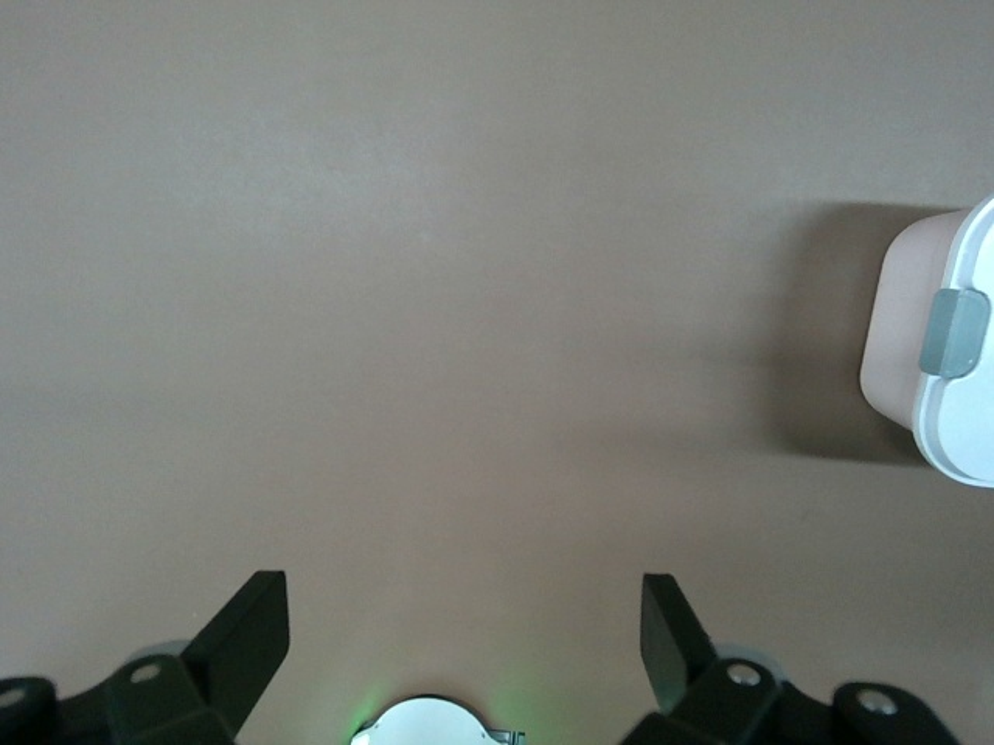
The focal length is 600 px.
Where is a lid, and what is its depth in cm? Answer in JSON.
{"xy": [954, 407], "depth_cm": 45.5}
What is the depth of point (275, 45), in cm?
56.3
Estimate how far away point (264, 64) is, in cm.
56.7
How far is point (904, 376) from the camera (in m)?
0.502
